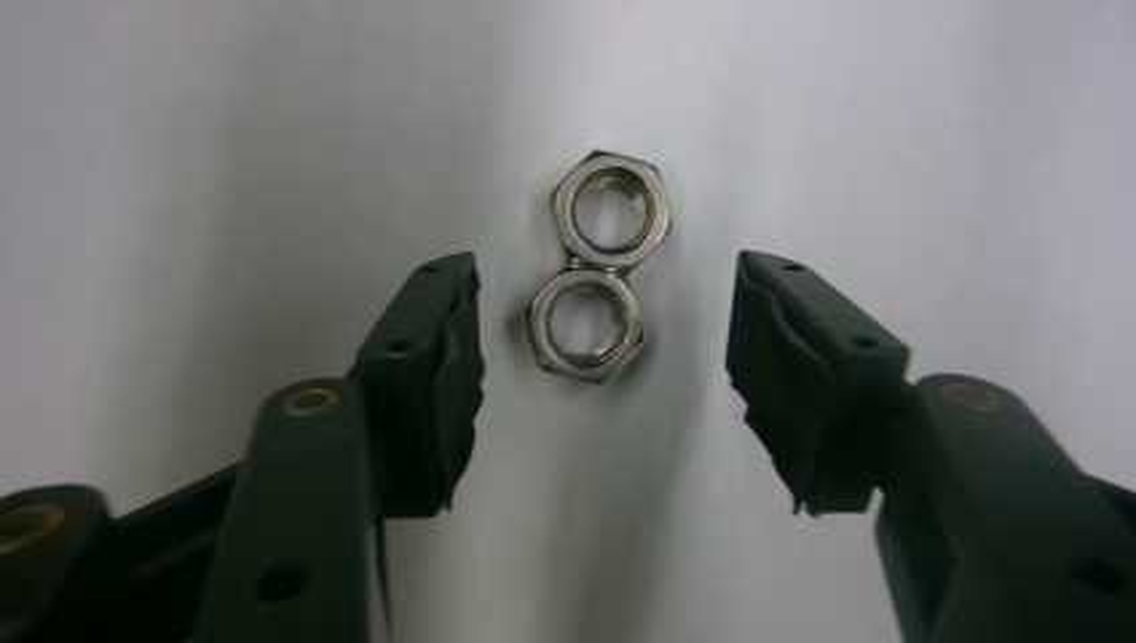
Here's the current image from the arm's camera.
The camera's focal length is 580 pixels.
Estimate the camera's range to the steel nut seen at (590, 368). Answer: Estimated at 4.4 inches.
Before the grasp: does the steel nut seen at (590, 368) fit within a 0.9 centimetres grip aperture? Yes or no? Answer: No
